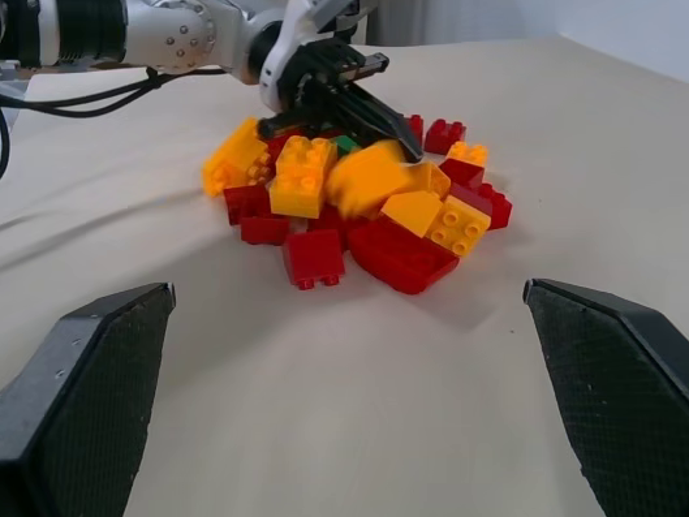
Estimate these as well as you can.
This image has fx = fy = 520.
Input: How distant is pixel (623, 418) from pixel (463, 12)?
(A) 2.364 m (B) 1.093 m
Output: B
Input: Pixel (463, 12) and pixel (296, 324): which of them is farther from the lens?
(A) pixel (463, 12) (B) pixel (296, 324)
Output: A
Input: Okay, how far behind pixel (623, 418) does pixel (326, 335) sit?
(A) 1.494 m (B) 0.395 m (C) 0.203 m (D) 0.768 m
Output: C
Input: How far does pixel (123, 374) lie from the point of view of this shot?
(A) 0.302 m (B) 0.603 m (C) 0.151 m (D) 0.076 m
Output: D
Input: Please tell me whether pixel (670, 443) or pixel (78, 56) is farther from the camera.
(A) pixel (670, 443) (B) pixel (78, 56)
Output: B
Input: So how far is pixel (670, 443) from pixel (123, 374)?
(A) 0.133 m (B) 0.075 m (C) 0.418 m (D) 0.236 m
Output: B
